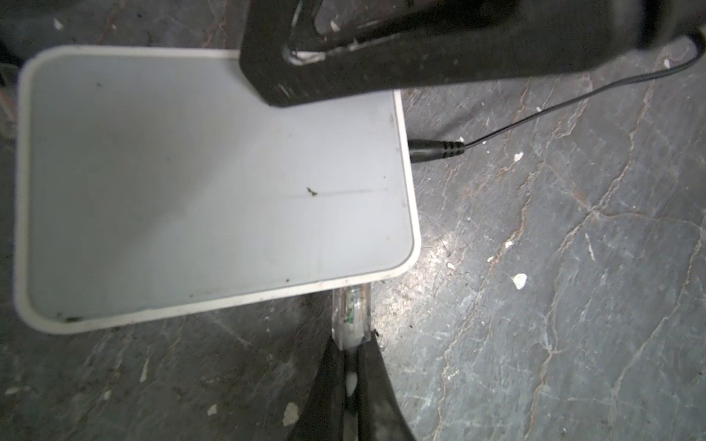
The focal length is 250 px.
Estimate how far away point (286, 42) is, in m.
0.066
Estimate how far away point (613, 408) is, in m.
0.124
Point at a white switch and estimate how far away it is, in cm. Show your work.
Location: (213, 183)
Endpoints: (216, 309), (220, 50)
Apparent span = √((220 - 216)² + (309 - 50)²) = 259 px
True span ≈ 7.4 cm
Depth = focal length × true span / apparent span = 250 × 7.4 / 259 = 7.1 cm
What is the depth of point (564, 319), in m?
0.121
